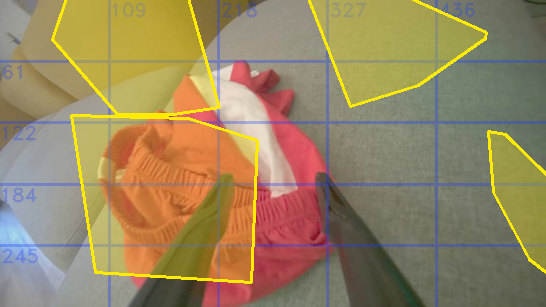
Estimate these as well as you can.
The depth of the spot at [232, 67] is 19.6cm.
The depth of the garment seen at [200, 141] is 14.0cm.
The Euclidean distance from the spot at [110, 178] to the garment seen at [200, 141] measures 7.8cm.
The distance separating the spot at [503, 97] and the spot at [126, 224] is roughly 26.3cm.
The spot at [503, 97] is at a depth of 13.2cm.
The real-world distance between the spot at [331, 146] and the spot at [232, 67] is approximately 12.0cm.
